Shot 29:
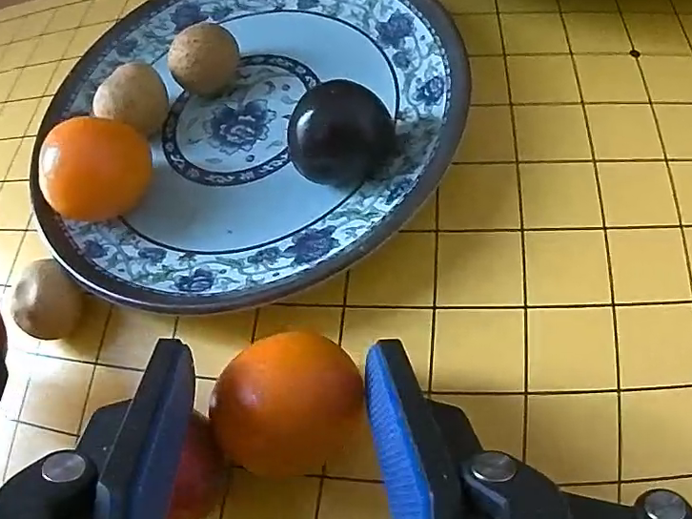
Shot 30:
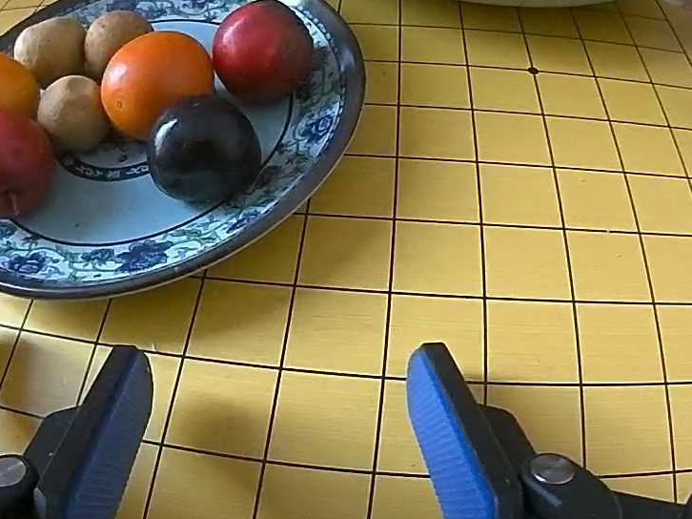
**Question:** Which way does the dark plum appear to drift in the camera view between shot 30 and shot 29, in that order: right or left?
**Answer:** Right.

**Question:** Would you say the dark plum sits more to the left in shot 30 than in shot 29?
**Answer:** Yes.

